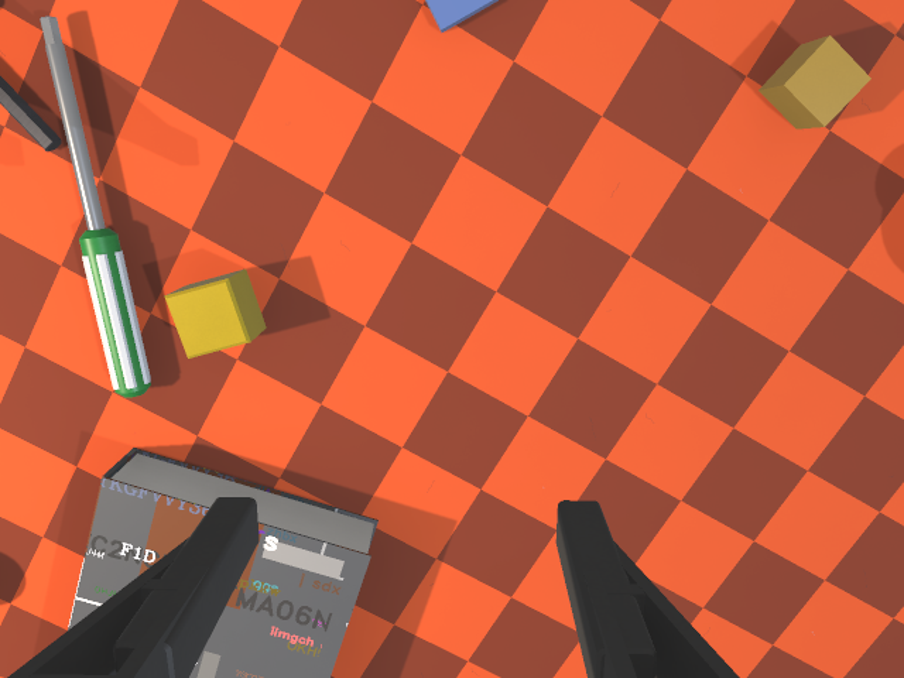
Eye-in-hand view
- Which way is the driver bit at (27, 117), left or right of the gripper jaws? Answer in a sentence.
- Compared with the jaws, the driver bit at (27, 117) is off to the left.
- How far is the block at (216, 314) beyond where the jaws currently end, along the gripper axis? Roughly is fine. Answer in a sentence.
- In the gripper's forward direction, the gap from the tips to the block at (216, 314) measures 16 cm.
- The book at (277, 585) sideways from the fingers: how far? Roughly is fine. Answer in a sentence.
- The left/right gap between the gripper fingers and the book at (277, 585) measures 7 cm left.
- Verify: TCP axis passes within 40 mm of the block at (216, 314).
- no
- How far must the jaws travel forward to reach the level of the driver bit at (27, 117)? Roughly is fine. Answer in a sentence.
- For the fingertips to be even with the driver bit at (27, 117), the arm must advance 18 cm.
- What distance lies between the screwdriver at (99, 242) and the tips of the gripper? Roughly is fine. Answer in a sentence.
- Right now, the screwdriver at (99, 242) is 22 cm from the gripper tips.
